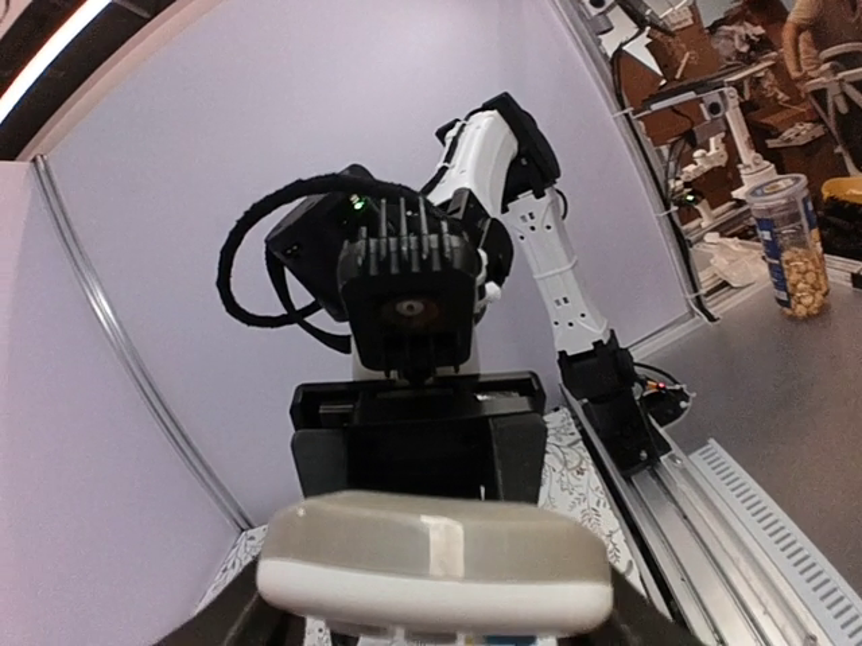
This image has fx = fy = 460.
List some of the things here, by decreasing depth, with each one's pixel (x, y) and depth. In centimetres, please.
- white plastic bag: [741, 267]; 73.3 cm
- clear plastic jar: [783, 211]; 50.0 cm

